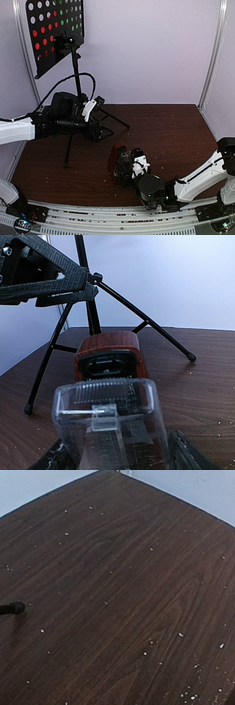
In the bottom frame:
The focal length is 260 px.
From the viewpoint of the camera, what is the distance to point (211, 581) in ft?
1.555

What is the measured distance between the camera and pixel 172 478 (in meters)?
0.720

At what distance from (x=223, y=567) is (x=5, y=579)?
1.360ft

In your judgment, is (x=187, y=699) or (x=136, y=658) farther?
(x=136, y=658)

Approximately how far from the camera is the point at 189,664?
0.353 metres

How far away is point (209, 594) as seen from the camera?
0.450 metres

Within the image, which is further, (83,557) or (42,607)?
(83,557)

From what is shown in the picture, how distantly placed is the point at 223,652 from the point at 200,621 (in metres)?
0.064

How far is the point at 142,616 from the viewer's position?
403 mm

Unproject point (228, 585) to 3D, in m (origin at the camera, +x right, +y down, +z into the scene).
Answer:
(0.211, -0.005, 0.471)

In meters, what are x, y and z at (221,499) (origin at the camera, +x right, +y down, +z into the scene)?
(0.279, -0.251, 0.663)

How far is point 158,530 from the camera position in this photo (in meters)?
0.561

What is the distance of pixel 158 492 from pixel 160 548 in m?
0.250

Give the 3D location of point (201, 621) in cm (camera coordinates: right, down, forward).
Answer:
(13.6, 5.4, 40.8)

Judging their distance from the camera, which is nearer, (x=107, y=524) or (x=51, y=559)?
(x=51, y=559)

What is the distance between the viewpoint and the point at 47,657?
13.45 inches

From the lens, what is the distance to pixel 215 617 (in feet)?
1.365

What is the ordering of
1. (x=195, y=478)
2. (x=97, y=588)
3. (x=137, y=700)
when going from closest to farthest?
1. (x=137, y=700)
2. (x=97, y=588)
3. (x=195, y=478)

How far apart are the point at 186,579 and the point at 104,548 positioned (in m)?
0.165

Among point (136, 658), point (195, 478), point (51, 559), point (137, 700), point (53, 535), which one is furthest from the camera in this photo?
point (195, 478)

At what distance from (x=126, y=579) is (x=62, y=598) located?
11.4 cm

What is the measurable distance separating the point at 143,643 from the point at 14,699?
19.5cm

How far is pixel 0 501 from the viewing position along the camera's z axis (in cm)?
52.3
